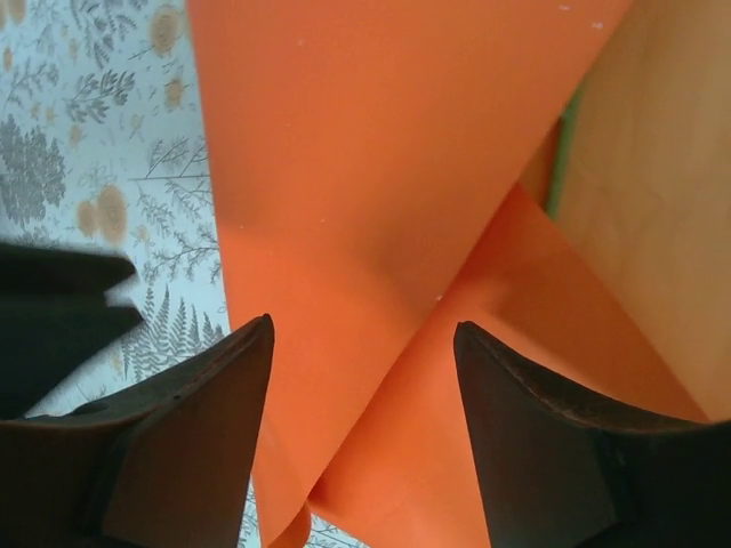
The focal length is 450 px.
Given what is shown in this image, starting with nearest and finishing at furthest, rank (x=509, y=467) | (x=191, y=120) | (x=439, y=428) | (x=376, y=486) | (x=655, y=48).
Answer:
(x=509, y=467)
(x=655, y=48)
(x=439, y=428)
(x=376, y=486)
(x=191, y=120)

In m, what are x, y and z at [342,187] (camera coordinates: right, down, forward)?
(-0.012, -0.038, 0.201)

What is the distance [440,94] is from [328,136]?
0.055 m

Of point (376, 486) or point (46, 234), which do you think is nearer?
point (376, 486)

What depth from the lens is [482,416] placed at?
4.57 inches

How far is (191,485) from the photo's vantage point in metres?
0.083

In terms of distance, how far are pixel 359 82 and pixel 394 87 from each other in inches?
0.70

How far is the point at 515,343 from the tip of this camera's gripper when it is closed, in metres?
0.060

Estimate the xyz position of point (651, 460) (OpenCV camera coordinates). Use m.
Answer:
(0.031, 0.021, 0.048)

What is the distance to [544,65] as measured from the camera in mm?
152

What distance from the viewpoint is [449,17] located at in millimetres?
166

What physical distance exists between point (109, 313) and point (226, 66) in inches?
5.66

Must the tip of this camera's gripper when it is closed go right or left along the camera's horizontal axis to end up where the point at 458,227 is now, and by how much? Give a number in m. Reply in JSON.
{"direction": "right", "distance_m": 0.037}

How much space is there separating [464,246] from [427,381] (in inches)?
2.55

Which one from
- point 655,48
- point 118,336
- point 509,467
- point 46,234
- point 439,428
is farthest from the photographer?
point 46,234

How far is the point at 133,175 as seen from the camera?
12.45 inches

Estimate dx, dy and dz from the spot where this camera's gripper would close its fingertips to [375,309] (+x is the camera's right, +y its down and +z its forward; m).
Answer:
(0.005, -0.002, 0.053)

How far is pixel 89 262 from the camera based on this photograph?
18.3 cm

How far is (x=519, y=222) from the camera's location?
161 mm

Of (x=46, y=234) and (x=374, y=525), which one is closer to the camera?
(x=374, y=525)

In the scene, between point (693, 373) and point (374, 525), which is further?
point (374, 525)

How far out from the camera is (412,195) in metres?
0.184

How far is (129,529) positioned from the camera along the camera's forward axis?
0.221 ft

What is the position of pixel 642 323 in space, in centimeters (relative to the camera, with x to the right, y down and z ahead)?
(9.3, 1.7, 15.0)

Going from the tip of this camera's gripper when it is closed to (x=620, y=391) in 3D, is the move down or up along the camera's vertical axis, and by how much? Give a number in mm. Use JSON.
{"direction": "down", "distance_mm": 20}

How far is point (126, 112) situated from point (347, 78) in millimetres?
200

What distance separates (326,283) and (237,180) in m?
0.078
